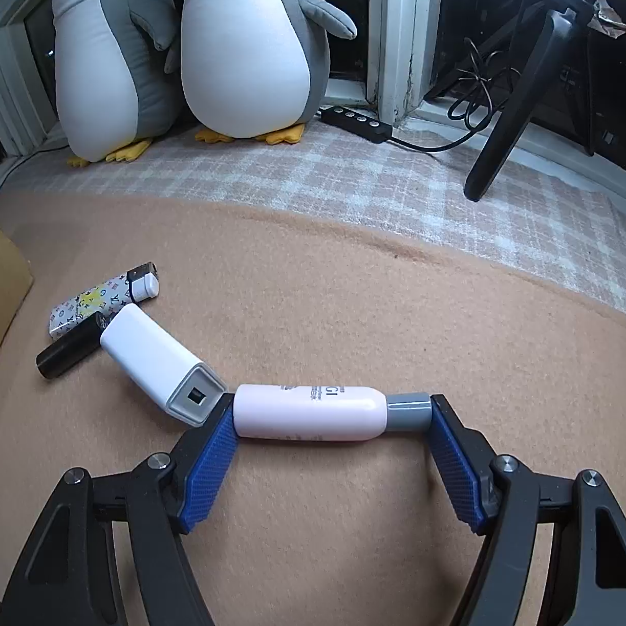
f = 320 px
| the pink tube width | 0.020 m |
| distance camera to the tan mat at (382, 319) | 0.145 m |
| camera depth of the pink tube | 0.105 m |
